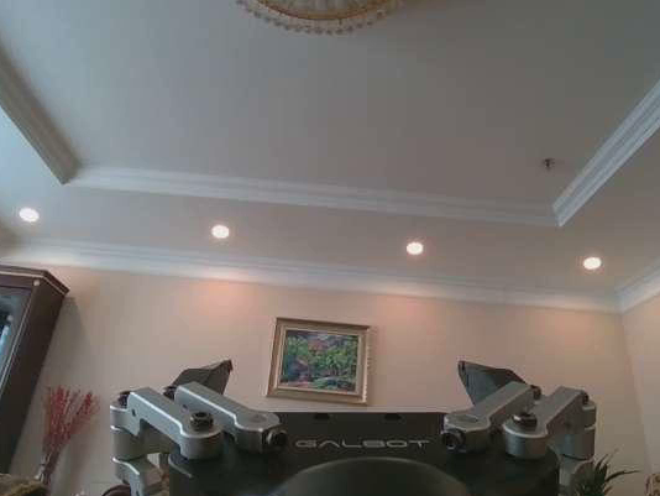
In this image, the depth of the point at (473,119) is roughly 2668 mm.
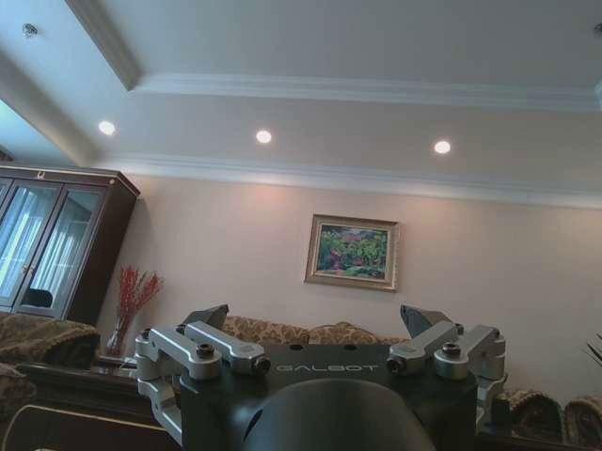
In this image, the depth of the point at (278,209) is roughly 3517 mm.
